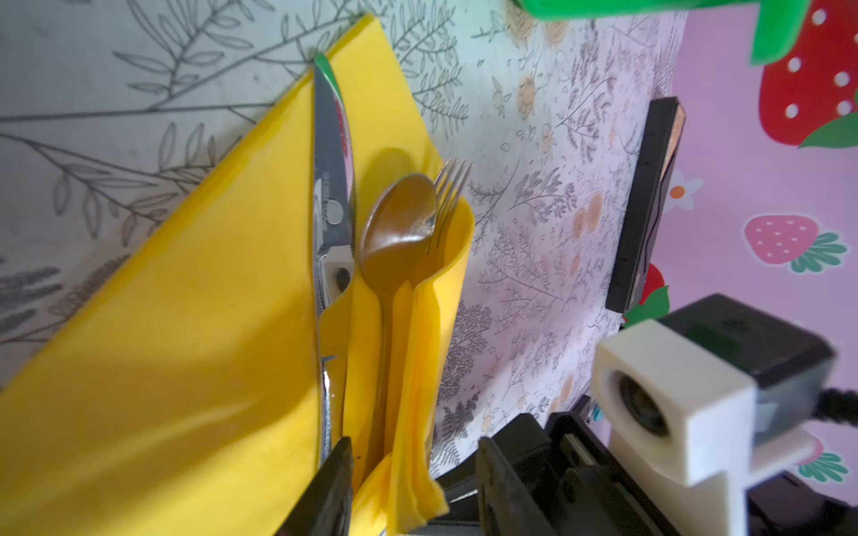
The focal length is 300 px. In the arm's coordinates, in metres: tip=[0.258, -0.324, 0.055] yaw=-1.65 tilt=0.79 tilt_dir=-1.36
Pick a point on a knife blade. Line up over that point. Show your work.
Knife blade: pixel (332, 142)
Spot straight below the gripper: (343, 394)
Gap right in the image ≈ -0.001 m
Gap up in the image ≈ 0.088 m
Image right, in the arm's axes = (cos(yaw), sin(yaw)) = (cos(-1.65), sin(-1.65)) = (-0.079, -0.997)
Image up, in the arm's axes = (-sin(yaw), cos(yaw)) = (0.997, -0.079)
Move = gap right × image right + gap up × image up = -0.001 × (-0.079, -0.997) + 0.088 × (0.997, -0.079) = (0.088, -0.006) m
Goal = tip + move = (0.258, -0.324) + (0.088, -0.006) = (0.346, -0.330) m
Length of the move = √(0.088² + (-0.006)²) = 0.088 m
Lined up to begin with (within 0.02 m)? 0.088 ≥ 0.02, so no
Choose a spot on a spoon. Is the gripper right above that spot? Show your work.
Spoon: pixel (400, 226)
Spot straight below the gripper: (343, 394)
Gap right in the image ≈ 0.024 m
Gap up in the image ≈ 0.062 m
Image right, in the arm's axes = (cos(yaw), sin(yaw)) = (cos(-1.65), sin(-1.65)) = (-0.079, -0.997)
Image up, in the arm's axes = (-sin(yaw), cos(yaw)) = (0.997, -0.079)
Move = gap right × image right + gap up × image up = 0.024 × (-0.079, -0.997) + 0.062 × (0.997, -0.079) = (0.060, -0.029) m
Goal = tip + move = (0.258, -0.324) + (0.060, -0.029) = (0.318, -0.353) m
Length of the move = √(0.060² + (-0.029)²) = 0.067 m
Lined up (within 0.02 m)? 0.067 ≥ 0.02, so no
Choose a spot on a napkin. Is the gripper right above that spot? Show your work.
Napkin: pixel (159, 414)
Spot straight below the gripper: (343, 394)
Gap right in the image ≈ -0.055 m
Gap up in the image ≈ 0.020 m, after correcting for the viewing angle (in raw pixels, the point is below the landing spot)
Image right, in the arm's axes = (cos(yaw), sin(yaw)) = (cos(-1.65), sin(-1.65)) = (-0.079, -0.997)
Image up, in the arm's axes = (-sin(yaw), cos(yaw)) = (0.997, -0.079)
Move = gap right × image right + gap up × image up = -0.055 × (-0.079, -0.997) + 0.020 × (0.997, -0.079) = (0.024, 0.053) m
Goal = tip + move = (0.258, -0.324) + (0.024, 0.053) = (0.282, -0.271) m
Length of the move = √(0.024² + 0.053²) = 0.058 m
Lined up (within 0.02 m)? 0.058 ≥ 0.02, so no
